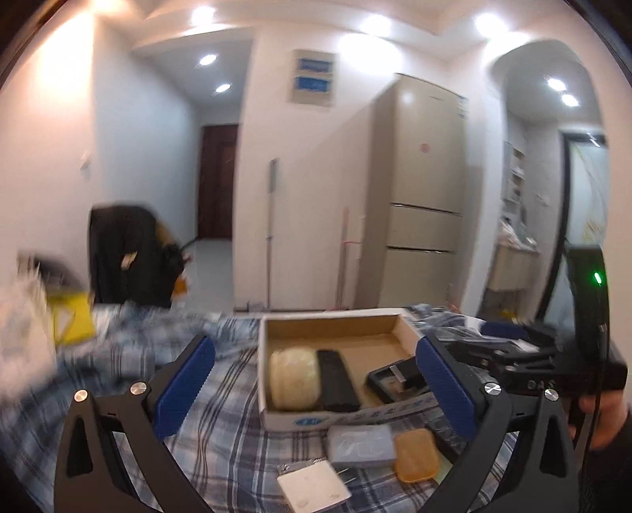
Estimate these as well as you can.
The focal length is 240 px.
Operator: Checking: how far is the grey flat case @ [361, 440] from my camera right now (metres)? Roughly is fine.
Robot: approximately 0.2 m
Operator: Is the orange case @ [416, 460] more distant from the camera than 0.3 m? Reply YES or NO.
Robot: NO
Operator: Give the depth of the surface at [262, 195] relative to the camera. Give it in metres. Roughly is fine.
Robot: approximately 1.6 m
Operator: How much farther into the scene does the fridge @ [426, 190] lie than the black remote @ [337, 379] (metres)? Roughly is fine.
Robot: approximately 1.0 m
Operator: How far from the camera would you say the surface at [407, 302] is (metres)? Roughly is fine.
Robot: approximately 1.5 m
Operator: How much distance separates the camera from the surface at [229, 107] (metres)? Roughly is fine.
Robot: approximately 3.5 m
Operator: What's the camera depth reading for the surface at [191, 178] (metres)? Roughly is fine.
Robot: approximately 3.6 m
